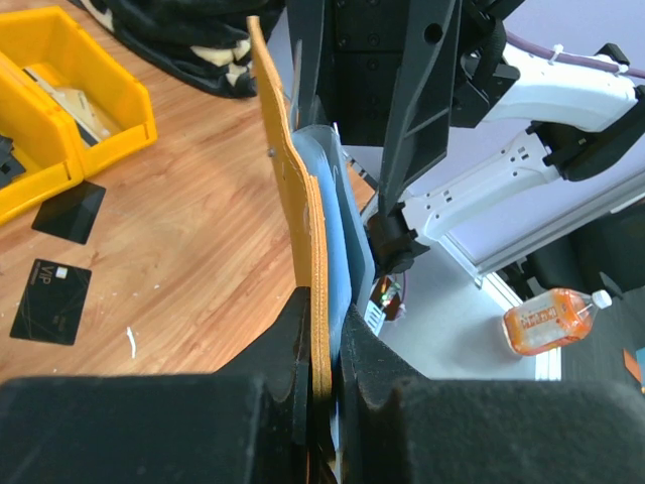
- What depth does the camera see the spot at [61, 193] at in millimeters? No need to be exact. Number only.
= 489
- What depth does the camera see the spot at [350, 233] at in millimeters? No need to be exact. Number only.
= 130
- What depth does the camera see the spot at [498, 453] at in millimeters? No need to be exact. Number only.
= 30
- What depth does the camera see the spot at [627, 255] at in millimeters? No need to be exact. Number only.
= 2318
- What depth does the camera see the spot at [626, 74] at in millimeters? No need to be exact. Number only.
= 448
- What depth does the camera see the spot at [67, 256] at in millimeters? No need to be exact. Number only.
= 458
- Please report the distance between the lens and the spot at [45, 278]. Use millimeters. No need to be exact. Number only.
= 437
